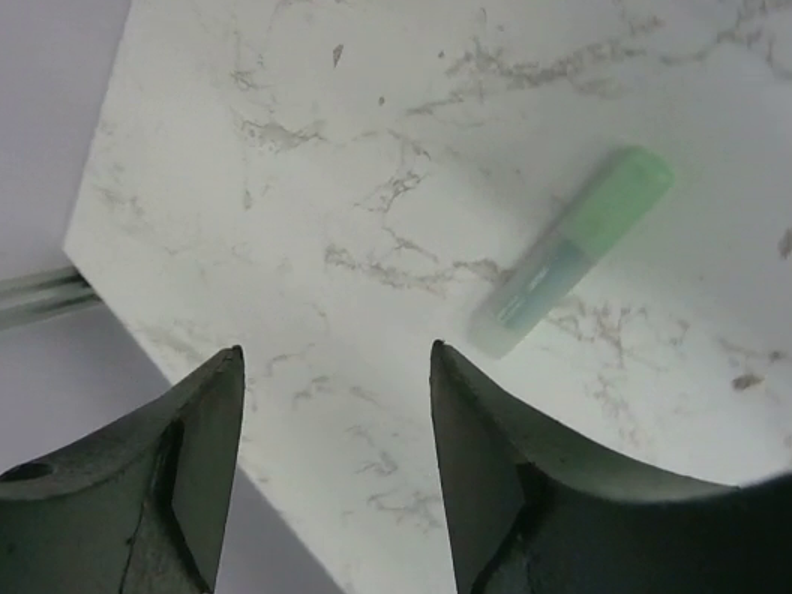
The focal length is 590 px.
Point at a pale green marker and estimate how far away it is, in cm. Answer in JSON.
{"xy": [635, 179], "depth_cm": 25.0}
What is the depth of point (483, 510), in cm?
9.2
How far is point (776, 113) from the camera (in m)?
0.218
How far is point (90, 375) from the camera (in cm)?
50.0
